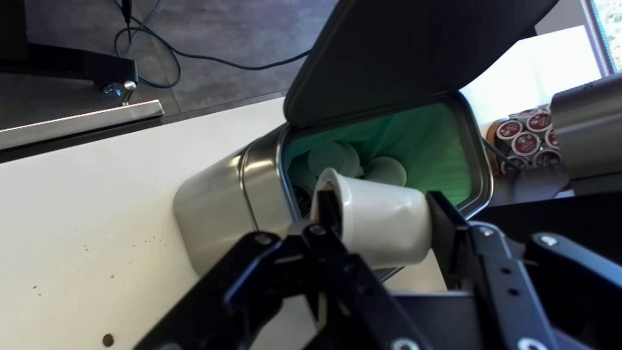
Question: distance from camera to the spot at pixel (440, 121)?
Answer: Its depth is about 0.365 m.

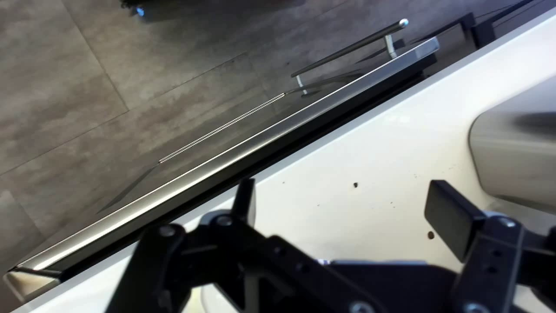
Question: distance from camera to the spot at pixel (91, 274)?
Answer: Its depth is about 0.334 m.

